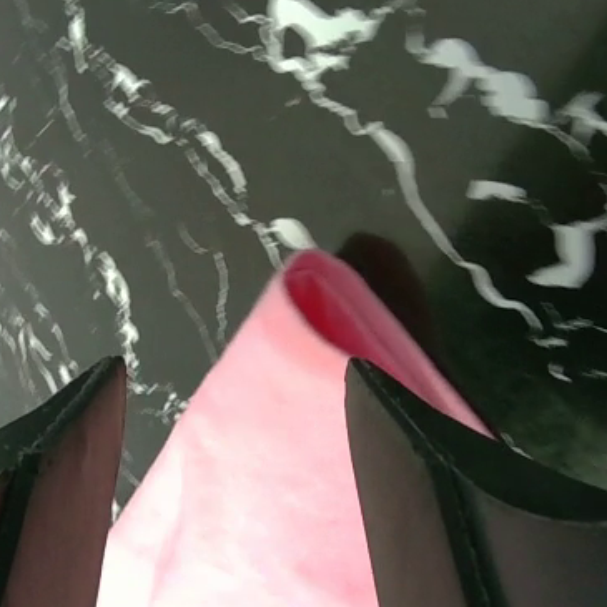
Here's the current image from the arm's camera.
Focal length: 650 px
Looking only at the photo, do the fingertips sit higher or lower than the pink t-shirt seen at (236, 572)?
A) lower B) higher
B)
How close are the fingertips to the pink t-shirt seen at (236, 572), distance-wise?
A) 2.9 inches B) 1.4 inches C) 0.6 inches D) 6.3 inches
D)
